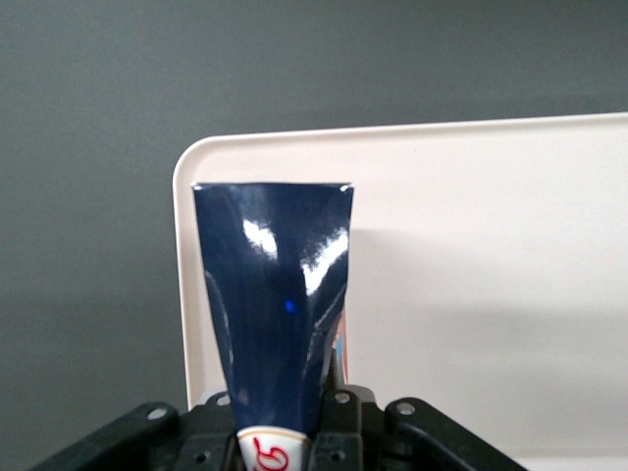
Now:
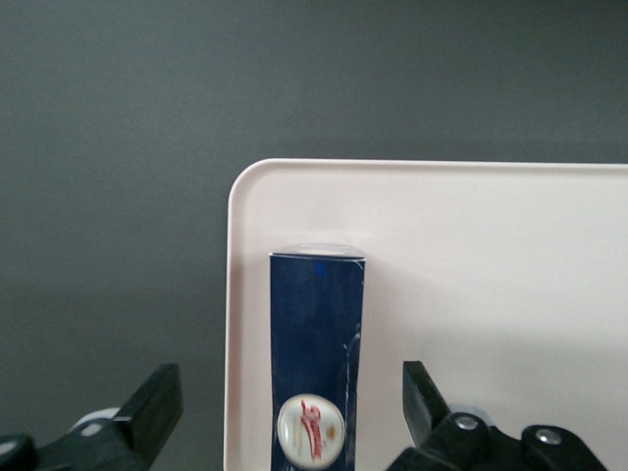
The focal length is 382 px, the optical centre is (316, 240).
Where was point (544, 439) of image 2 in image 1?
on the gripper
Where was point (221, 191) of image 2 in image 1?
[166, 174]
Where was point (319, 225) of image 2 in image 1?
hidden
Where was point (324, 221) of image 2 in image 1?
hidden
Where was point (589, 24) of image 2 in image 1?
out of view
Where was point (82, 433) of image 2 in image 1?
on the gripper
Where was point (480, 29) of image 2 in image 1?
out of view
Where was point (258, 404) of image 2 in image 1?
hidden
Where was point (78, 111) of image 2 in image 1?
out of view
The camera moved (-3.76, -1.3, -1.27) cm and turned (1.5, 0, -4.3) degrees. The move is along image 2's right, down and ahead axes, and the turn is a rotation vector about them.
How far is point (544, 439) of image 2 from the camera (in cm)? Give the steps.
Match in image 1: it moves with the camera, so can't triangulate
Depth: about 9.2 cm
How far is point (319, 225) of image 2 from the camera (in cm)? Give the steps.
Match in image 1: hidden, so can't triangulate
Depth: about 31.5 cm
